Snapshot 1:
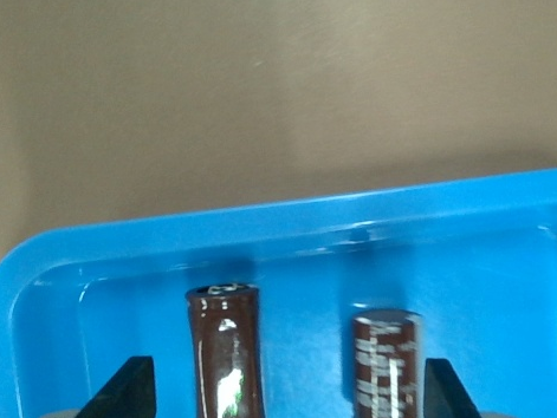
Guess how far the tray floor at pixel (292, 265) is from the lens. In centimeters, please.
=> approximately 20.2 cm
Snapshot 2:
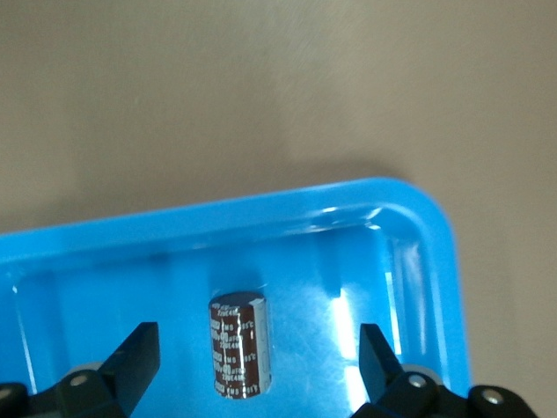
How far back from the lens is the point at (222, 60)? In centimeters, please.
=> approximately 18.5 cm
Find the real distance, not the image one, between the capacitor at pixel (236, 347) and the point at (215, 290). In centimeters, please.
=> approximately 3.7 cm
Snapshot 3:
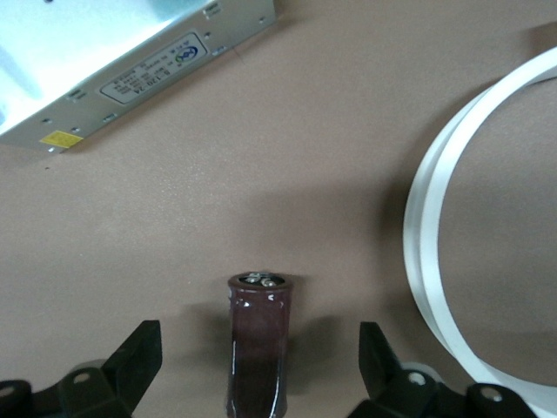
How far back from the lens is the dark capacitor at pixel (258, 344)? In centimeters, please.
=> approximately 14.4 cm
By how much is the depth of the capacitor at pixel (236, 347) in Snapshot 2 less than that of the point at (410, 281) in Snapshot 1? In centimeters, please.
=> 3.6 cm
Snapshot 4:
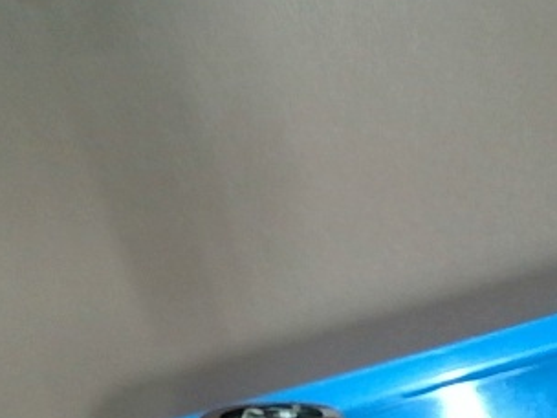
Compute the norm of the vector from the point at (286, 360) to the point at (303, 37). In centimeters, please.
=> approximately 12.7 cm
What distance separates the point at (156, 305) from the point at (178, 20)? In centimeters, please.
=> approximately 11.0 cm
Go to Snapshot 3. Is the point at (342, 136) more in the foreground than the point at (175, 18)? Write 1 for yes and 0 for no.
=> 0
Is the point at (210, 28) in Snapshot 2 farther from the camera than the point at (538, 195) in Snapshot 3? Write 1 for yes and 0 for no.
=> 1
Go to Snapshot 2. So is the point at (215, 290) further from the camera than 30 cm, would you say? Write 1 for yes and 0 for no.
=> 0
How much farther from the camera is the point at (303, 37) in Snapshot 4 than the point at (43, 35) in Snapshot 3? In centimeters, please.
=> 15.2 cm
